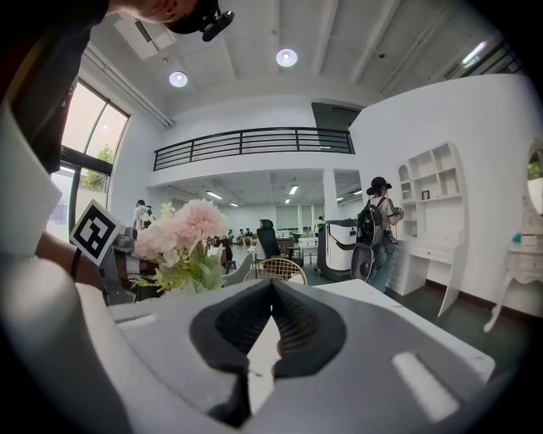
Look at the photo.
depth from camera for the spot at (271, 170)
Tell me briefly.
The spot at (271, 170) appears at a camera distance of 3057 millimeters.
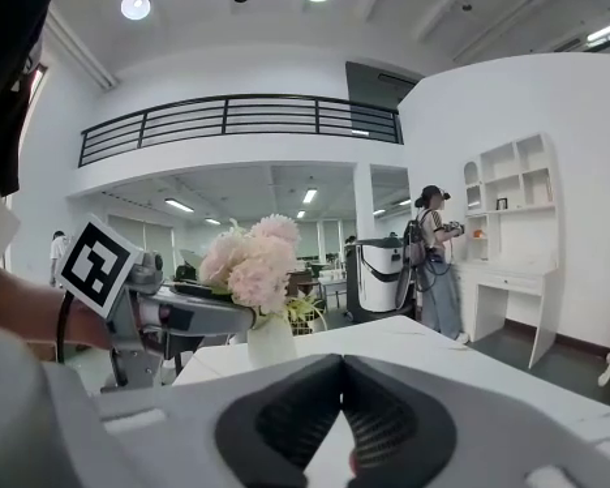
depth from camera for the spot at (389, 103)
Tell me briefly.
The spot at (389, 103) appears at a camera distance of 4727 millimeters.
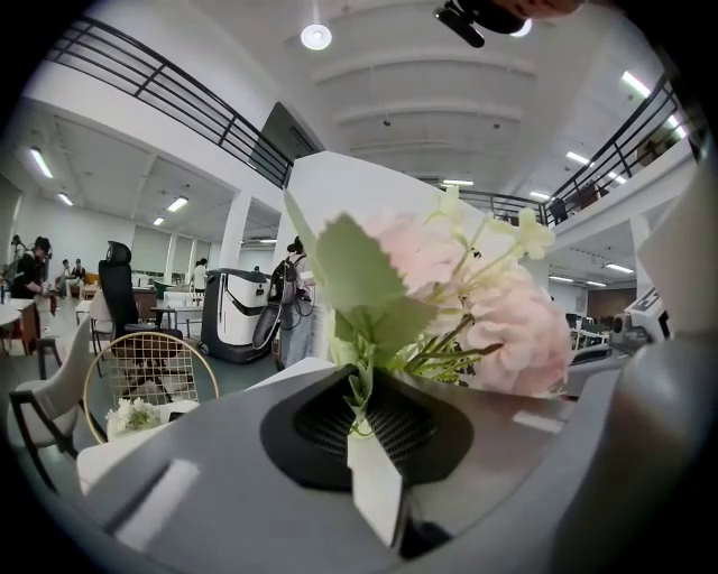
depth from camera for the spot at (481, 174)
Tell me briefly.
The spot at (481, 174) appears at a camera distance of 5298 millimeters.
